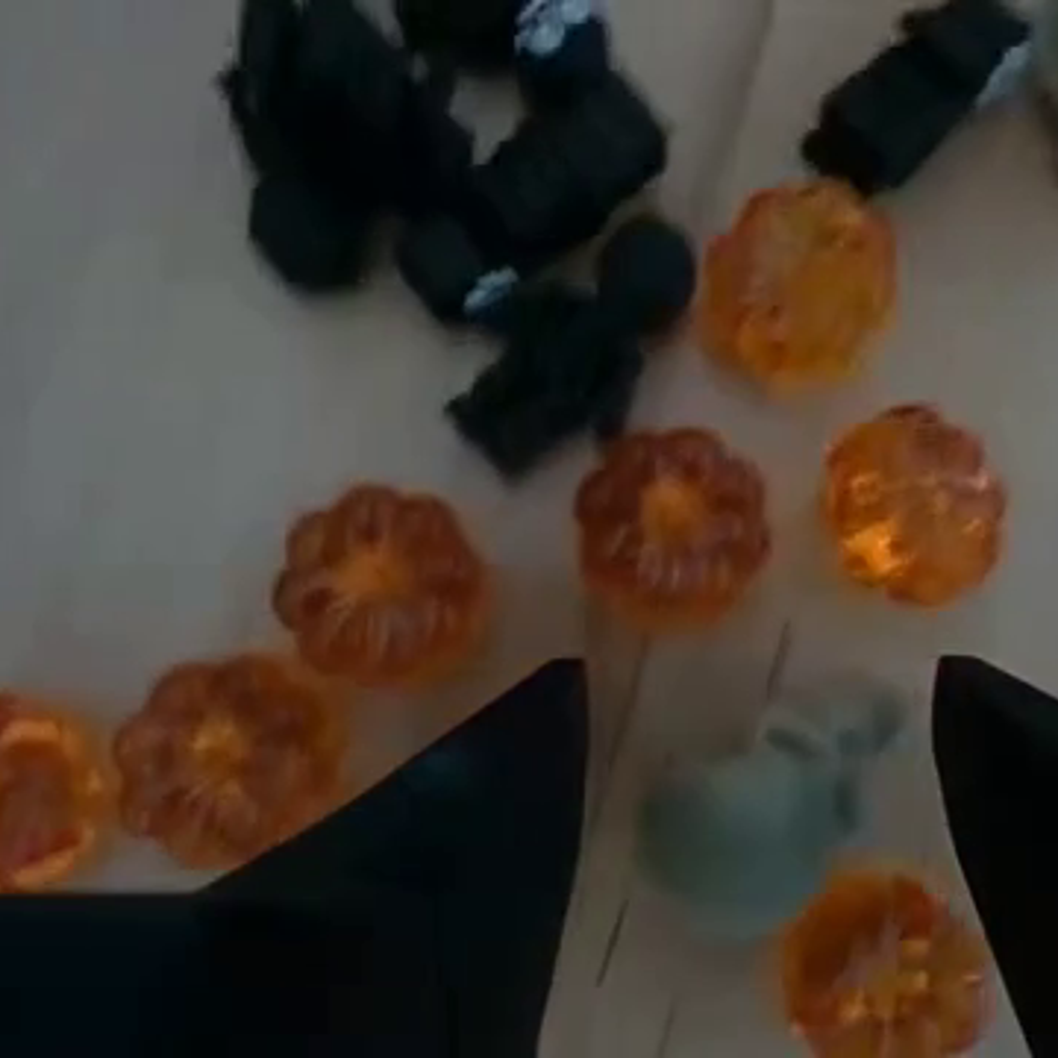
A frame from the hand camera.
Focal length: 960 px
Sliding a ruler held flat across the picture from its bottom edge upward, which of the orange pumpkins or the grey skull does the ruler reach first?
the grey skull
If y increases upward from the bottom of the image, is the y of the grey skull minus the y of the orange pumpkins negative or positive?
negative
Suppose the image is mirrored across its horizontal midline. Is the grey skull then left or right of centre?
right
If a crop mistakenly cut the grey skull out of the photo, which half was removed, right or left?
right
